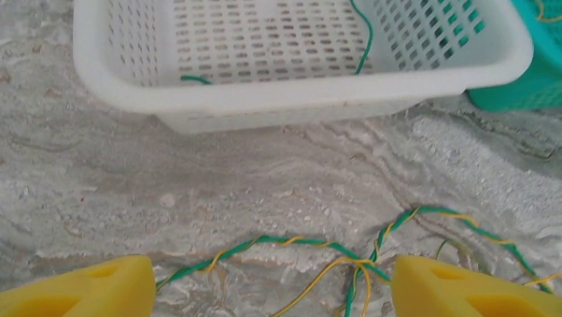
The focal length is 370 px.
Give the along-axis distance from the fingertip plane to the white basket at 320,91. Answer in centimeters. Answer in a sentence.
The fingertips would draw level with the white basket at 320,91 after a forward move of 10.8 cm.

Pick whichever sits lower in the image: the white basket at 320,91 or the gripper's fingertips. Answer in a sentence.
The gripper's fingertips are lower in the image.

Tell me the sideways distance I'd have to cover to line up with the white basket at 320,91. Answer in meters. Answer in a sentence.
Taken left-right from the claw, the white basket at 320,91 is located 0.024 m to the right.

